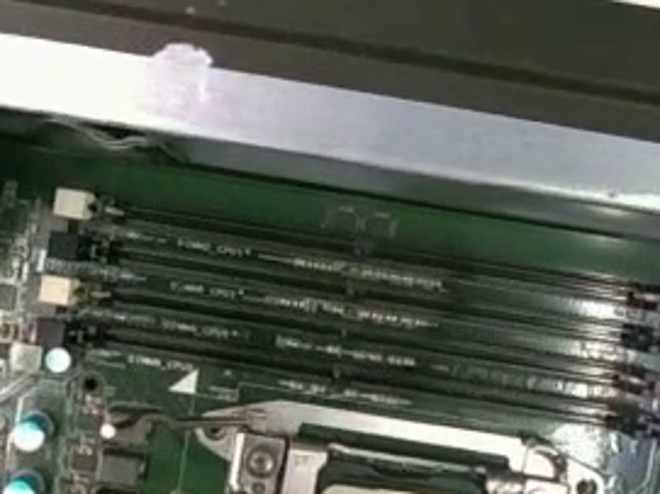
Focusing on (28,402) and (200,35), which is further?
(28,402)

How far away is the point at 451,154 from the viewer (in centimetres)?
9.4

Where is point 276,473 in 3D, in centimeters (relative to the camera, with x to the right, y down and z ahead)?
(-1.4, 5.6, 23.7)

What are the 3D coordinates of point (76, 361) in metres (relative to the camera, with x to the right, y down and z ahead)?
(-0.064, 0.029, 0.236)

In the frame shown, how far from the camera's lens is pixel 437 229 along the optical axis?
24.6 centimetres

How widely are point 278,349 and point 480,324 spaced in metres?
0.051

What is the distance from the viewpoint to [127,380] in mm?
239

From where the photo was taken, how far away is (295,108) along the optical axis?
0.092m

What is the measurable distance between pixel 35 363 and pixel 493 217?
0.395 ft

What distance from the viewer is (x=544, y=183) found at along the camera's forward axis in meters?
0.095

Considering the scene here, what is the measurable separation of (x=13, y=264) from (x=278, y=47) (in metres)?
0.165

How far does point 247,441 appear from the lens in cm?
23.8

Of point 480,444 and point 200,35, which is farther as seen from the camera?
point 480,444

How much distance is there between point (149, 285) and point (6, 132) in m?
0.053

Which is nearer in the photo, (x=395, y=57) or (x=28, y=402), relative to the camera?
(x=395, y=57)

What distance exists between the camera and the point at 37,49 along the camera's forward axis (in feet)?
0.293

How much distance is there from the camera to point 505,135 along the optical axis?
0.094 metres

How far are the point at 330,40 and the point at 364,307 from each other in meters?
0.156

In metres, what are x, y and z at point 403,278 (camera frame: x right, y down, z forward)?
(0.018, 0.008, 0.244)

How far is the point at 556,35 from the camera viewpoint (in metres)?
0.093

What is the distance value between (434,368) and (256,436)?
0.157 feet
